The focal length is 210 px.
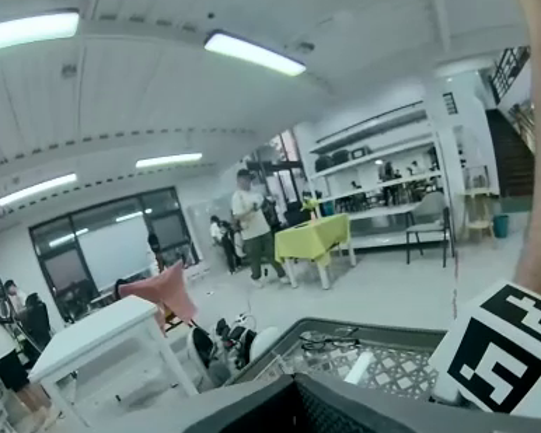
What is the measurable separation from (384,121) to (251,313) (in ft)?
9.699

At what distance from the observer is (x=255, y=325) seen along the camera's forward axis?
6.126 feet

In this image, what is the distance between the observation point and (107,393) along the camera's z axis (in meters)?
0.564

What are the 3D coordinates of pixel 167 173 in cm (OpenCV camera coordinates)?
(-248.8, -112.6, 508.4)

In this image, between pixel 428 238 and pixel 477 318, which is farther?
pixel 428 238

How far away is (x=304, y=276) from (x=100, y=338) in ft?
8.560

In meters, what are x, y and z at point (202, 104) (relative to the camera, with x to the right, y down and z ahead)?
(-0.985, -1.659, 3.035)

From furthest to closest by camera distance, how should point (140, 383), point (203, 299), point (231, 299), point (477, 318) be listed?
point (203, 299) > point (231, 299) > point (140, 383) > point (477, 318)

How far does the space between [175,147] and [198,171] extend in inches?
73.14

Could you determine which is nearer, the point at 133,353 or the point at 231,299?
the point at 133,353

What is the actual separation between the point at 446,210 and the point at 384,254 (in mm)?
1189

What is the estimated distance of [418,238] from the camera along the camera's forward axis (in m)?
2.307

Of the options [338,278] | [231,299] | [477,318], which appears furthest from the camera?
[231,299]

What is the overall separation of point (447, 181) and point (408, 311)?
6.996 feet

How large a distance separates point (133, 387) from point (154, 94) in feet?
10.370

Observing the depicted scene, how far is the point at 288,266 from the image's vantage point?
2561 millimetres

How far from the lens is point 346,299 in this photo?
187.0 centimetres

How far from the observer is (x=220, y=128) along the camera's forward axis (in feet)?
12.990

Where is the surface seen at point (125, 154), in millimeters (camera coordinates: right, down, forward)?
(-2525, -1184, 3475)

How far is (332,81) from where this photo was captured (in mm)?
3319

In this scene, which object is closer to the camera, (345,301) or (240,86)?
(345,301)

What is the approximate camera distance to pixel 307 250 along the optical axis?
7.348 ft

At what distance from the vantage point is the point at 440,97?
241.0cm
